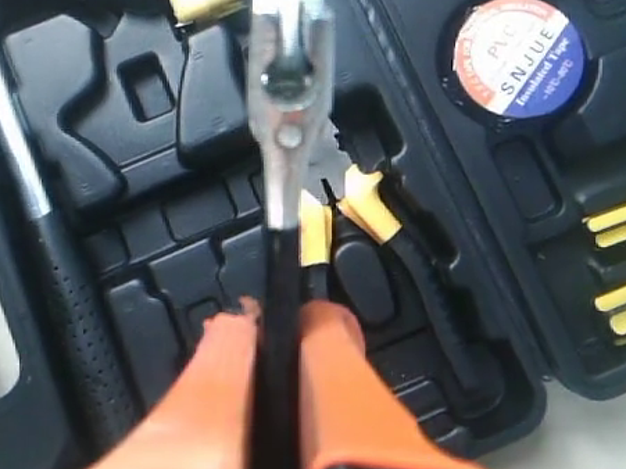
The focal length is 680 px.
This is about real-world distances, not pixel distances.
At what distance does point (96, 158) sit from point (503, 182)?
160 mm

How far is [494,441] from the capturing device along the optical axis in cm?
25.9

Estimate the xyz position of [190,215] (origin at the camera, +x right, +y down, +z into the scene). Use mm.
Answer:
(-51, -8, 283)

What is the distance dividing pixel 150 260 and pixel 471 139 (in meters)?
0.14

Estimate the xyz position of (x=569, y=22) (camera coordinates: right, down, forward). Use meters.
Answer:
(0.101, -0.083, 0.269)

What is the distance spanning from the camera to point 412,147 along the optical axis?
0.867ft

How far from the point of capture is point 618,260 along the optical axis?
27.9 cm

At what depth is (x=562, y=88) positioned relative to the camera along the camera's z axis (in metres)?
0.27

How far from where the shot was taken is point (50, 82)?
10.67 inches

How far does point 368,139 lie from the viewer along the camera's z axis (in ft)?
0.92

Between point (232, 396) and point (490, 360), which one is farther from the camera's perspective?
point (490, 360)

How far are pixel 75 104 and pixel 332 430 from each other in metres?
0.23

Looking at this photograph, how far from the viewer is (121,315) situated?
0.26m

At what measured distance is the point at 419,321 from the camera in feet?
0.91

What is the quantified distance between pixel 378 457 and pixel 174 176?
0.21 metres

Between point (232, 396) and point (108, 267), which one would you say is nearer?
point (232, 396)

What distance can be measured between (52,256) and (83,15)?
0.10m

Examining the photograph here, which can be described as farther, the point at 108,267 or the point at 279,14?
the point at 108,267

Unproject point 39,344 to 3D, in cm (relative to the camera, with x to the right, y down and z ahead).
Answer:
(-10.4, 4.2, 26.1)

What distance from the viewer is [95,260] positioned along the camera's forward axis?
0.927ft
